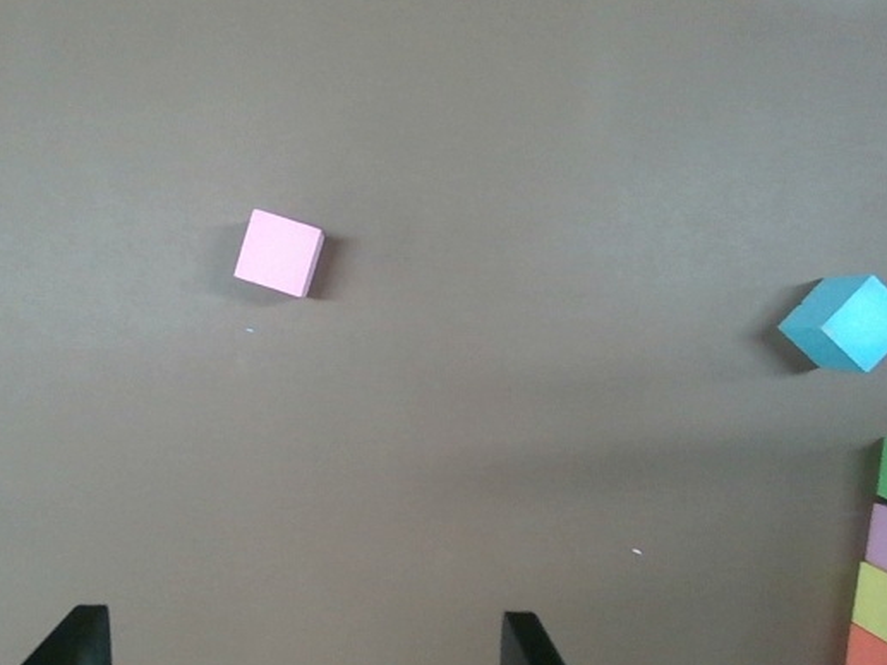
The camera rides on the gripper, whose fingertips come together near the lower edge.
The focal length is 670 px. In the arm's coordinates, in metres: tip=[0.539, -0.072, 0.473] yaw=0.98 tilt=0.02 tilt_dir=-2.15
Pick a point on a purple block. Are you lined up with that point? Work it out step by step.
Purple block: at (280, 249)
Where the gripper would land: (349, 415)
Gap right in the image ≈ -0.054 m
Gap up in the image ≈ 0.149 m
Image right, in the arm's axes = (cos(yaw), sin(yaw)) = (cos(0.98), sin(0.98)) = (0.557, 0.830)
Image up, in the arm's axes = (-sin(yaw), cos(yaw)) = (-0.830, 0.557)
Move = gap right × image right + gap up × image up = -0.054 × (0.557, 0.830) + 0.149 × (-0.830, 0.557) = (-0.154, 0.038) m
Target = tip + move = (0.539, -0.072) + (-0.154, 0.038) = (0.385, -0.034) m
Distance to move = √((-0.154)² + 0.038²) = 0.159 m
Lined up (within 0.02 m)? 0.159 ≥ 0.02, so no
